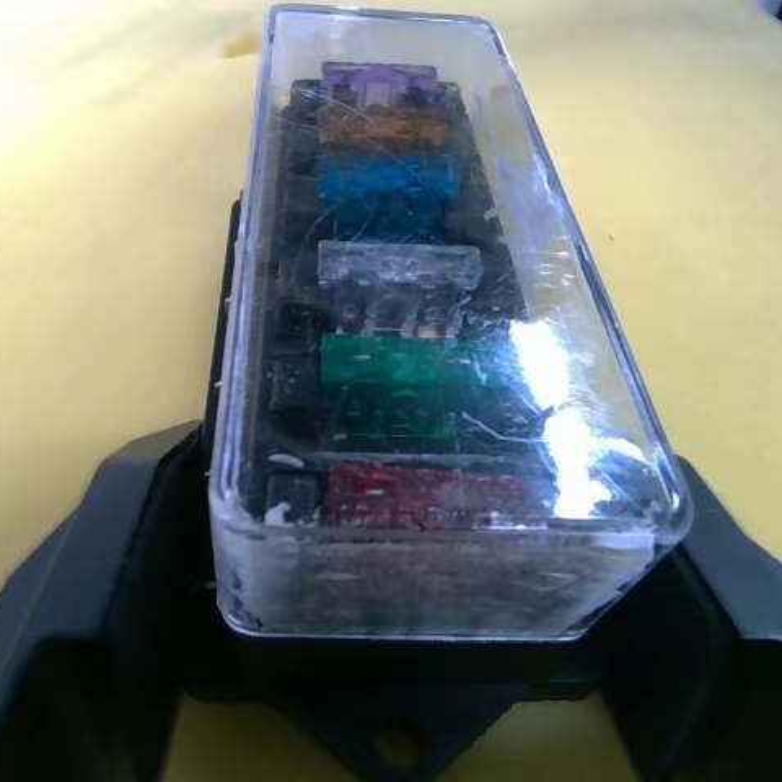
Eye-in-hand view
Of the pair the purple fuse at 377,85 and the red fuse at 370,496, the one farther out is the purple fuse.
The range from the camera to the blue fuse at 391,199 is 0.094 meters.
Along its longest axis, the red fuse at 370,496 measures 0.019 meters.
